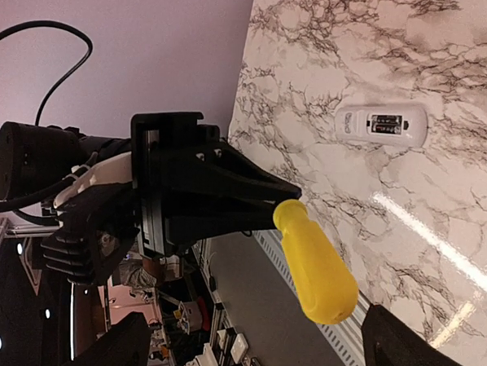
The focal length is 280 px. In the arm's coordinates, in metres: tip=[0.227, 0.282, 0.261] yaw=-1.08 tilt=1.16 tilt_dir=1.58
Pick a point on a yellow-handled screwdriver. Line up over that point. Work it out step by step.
Yellow-handled screwdriver: pixel (326, 287)
Where the gripper would land: (484, 233)
Offset right in the image ≈ 0.024 m, ignoring height (the point only appears left of the landing spot because of the viewpoint)
Offset up in the image ≈ 0.021 m, ignoring height (the point only appears below the landing spot because of the viewpoint)
Image right, in the arm's axes = (cos(yaw), sin(yaw)) = (cos(-1.08), sin(-1.08)) = (0.471, -0.882)
Image up, in the arm's axes = (-sin(yaw), cos(yaw)) = (0.882, 0.471)
Move = offset right × image right + offset up × image up = 0.024 × (0.471, -0.882) + 0.021 × (0.882, 0.471) = (0.030, -0.011) m
Target = tip + move = (0.227, 0.282) + (0.030, -0.011) = (0.257, 0.271) m
Length of the move = √(0.030² + (-0.011)²) = 0.032 m
Lined up before moving (within 0.02 m)? 0.032 ≥ 0.02, so no
